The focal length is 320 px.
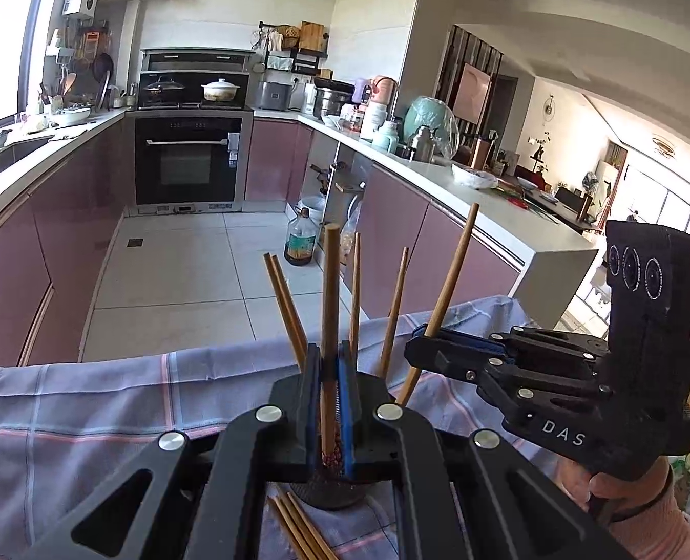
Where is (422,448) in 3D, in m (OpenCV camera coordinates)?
(0.019, 0.041, 0.066)

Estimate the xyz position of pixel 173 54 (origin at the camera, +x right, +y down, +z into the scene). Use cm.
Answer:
(-131.4, -176.3, 171.0)

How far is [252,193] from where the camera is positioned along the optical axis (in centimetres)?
229.9

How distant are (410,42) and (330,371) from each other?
1906mm

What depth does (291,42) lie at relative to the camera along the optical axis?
6.797ft

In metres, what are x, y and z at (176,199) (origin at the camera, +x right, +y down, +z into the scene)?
(-1.249, -0.596, 2.058)

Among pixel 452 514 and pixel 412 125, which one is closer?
pixel 452 514

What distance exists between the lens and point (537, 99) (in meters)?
3.43

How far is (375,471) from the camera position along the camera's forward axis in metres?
0.07

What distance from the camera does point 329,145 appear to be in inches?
68.98

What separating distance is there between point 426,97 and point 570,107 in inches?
159.37

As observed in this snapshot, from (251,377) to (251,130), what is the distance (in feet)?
6.83

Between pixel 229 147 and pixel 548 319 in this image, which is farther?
pixel 229 147

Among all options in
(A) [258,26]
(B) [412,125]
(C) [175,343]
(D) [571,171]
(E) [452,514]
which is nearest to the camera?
(E) [452,514]

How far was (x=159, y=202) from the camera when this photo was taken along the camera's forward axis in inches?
78.74

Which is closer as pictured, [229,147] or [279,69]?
[229,147]

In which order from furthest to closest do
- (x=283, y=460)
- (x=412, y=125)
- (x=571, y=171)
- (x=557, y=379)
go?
(x=571, y=171), (x=412, y=125), (x=557, y=379), (x=283, y=460)

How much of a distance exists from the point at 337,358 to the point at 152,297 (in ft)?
5.22

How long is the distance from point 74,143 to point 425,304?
1.48 meters

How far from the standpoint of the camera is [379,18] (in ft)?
5.05

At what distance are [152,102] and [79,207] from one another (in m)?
1.18

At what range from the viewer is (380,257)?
52.05 inches

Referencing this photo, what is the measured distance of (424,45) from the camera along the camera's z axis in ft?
4.64
